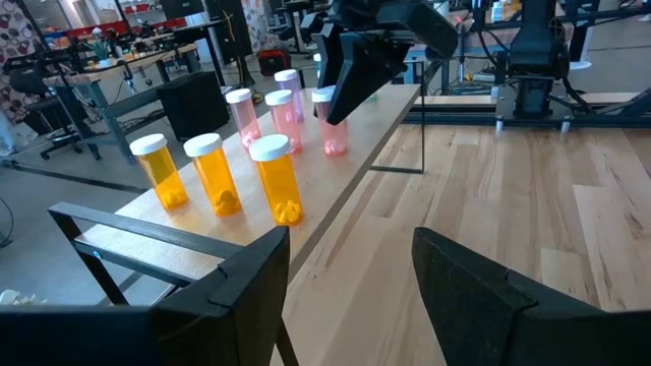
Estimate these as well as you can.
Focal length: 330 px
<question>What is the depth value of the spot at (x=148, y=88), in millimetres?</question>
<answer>3533 millimetres</answer>
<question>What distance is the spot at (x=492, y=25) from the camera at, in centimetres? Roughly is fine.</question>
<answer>144 centimetres</answer>
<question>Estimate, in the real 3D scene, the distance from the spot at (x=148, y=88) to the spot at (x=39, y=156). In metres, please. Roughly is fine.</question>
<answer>1.39 metres</answer>
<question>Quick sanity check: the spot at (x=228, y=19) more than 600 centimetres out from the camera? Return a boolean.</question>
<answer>False</answer>
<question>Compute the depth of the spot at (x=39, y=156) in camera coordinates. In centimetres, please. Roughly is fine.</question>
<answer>352 centimetres</answer>
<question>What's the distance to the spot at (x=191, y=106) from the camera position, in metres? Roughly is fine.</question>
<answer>2.93 metres</answer>
